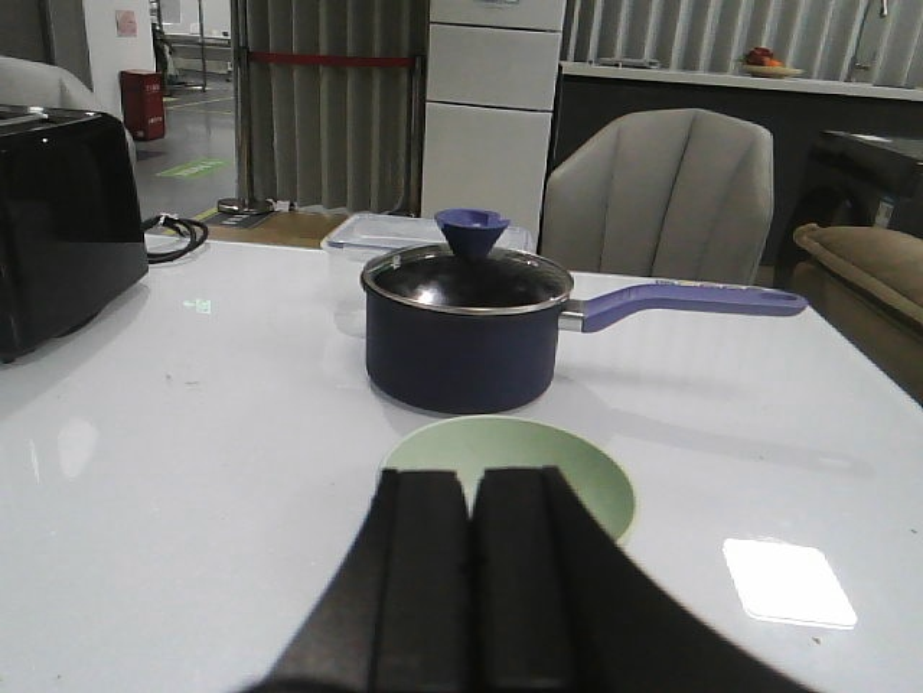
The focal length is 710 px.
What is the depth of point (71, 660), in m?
0.320
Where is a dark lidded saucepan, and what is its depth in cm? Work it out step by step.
Position in the image: (462, 340)
Edges: (366, 317), (779, 291)
Apparent size = √((779 - 366)² + (317 - 291)²) = 414 px
True size ≈ 31.7 cm
Distance from the camera = focal length · true size / apparent size = 710 · 31.7 / 414 = 54.4 cm
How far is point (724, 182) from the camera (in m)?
1.512
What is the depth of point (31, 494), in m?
0.426
